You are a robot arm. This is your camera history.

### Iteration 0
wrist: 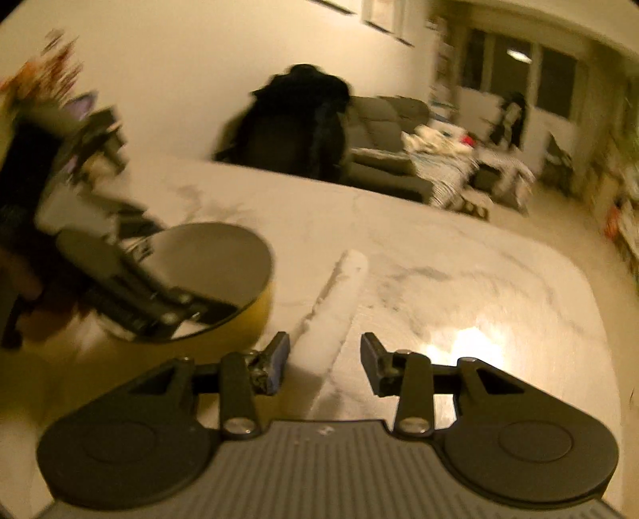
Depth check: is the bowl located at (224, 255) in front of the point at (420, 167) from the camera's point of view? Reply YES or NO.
YES

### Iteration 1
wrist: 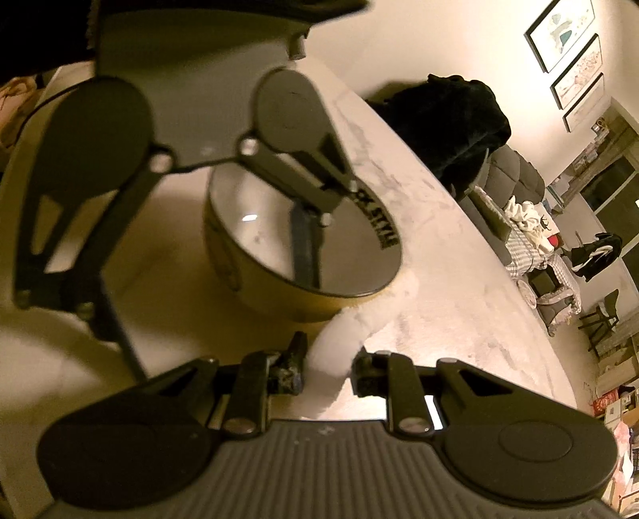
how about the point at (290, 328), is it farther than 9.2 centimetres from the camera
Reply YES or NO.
YES
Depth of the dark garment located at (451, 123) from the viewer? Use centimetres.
93.5 centimetres
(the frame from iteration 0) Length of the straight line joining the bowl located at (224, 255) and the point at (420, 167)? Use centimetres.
195.4 centimetres

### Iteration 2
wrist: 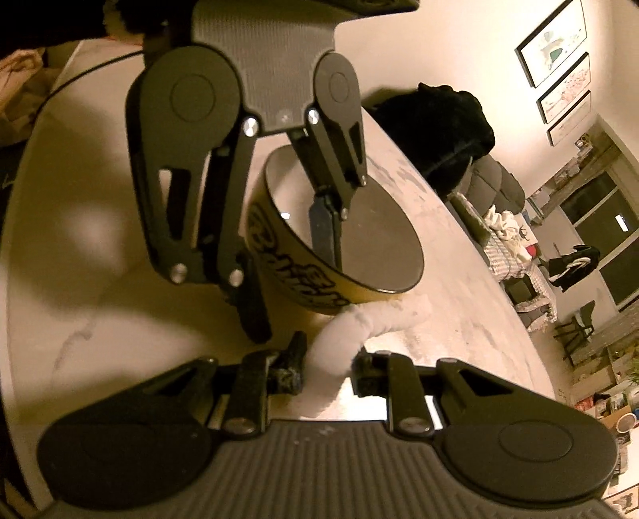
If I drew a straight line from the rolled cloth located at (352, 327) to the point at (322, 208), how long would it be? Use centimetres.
7.2 centimetres
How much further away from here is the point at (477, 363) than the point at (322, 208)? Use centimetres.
13.7 centimetres
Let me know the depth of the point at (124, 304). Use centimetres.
13.2 centimetres
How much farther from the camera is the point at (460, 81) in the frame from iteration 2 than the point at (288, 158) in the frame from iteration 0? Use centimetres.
20.5 centimetres
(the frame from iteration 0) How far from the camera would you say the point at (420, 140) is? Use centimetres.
228.5 centimetres
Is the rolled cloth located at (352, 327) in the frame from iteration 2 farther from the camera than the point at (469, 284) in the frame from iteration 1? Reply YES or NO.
NO
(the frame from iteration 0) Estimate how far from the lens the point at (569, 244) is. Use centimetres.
199.0 centimetres
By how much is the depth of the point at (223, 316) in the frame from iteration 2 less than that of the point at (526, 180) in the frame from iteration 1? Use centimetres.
212.3 centimetres
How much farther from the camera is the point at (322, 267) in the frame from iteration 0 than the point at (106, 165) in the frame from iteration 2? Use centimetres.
12.7 centimetres
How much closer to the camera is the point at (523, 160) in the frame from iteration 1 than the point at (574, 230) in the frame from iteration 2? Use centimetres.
117.2 centimetres
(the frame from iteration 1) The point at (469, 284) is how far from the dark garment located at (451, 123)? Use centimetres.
84.6 centimetres
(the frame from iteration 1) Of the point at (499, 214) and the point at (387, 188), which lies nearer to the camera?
the point at (387, 188)
